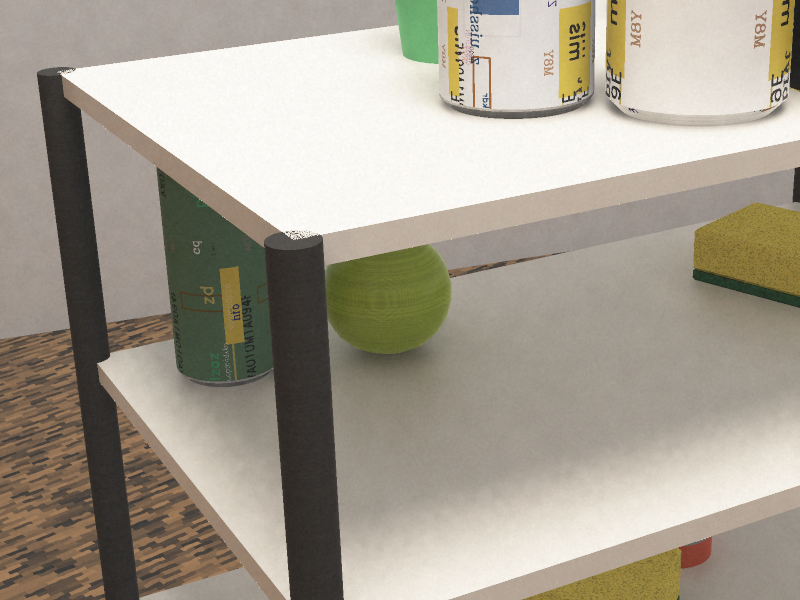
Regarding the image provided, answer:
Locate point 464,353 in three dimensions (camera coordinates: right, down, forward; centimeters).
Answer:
(3.4, 2.8, 75.1)

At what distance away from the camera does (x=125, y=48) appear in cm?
412.5

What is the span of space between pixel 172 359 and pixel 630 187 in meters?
0.32

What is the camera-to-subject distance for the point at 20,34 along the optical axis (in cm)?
401.7

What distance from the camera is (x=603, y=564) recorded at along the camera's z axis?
573 millimetres

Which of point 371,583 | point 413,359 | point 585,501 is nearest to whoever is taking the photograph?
point 371,583

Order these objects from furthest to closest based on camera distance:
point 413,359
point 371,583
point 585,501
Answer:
point 413,359, point 585,501, point 371,583

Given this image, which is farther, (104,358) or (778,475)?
(104,358)

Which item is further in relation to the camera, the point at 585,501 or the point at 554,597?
the point at 554,597

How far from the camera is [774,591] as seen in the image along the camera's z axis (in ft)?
2.65

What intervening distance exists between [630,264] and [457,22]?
0.32m

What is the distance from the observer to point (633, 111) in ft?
1.91

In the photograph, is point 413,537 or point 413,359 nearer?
point 413,537

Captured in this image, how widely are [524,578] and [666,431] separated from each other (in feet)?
0.45

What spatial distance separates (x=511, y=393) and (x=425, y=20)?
18.5cm

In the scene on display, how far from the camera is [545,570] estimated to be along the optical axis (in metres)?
0.56

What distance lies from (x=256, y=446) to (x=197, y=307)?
3.28 inches

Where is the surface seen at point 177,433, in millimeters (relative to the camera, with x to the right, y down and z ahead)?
(-105, 63, 677)

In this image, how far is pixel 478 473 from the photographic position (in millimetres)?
631

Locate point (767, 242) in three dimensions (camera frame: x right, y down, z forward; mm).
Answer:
(205, -32, 801)

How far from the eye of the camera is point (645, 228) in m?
4.91

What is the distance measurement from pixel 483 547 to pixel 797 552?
13.41 inches

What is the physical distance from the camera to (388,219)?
1.568 feet
